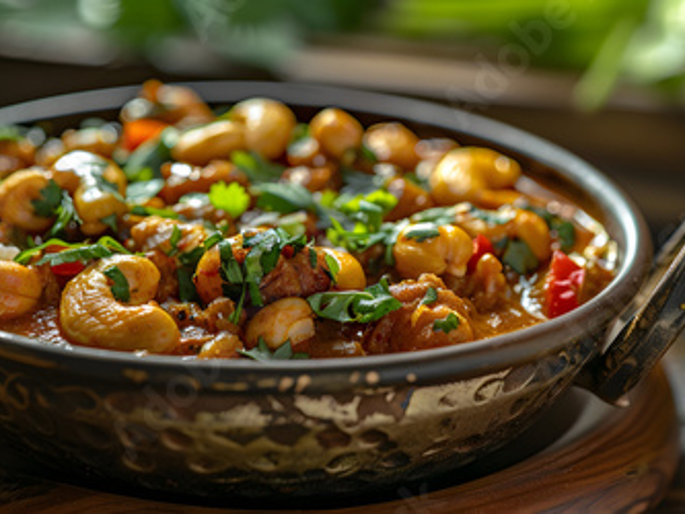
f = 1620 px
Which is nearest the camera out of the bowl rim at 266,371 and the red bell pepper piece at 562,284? bowl rim
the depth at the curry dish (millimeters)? 341
